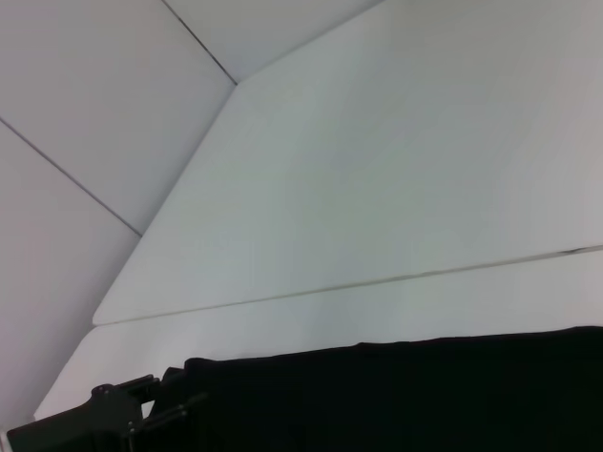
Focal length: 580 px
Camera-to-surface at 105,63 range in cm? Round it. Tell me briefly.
Roughly 98 cm.
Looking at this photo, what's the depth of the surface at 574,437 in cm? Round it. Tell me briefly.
32 cm from the camera.
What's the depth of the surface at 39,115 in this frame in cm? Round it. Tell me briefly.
Depth: 89 cm.
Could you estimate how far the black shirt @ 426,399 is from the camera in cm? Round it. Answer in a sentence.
The depth is 39 cm.
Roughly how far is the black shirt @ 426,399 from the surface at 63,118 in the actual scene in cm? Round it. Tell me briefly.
Approximately 76 cm.
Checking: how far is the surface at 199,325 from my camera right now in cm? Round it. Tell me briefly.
Depth: 66 cm.
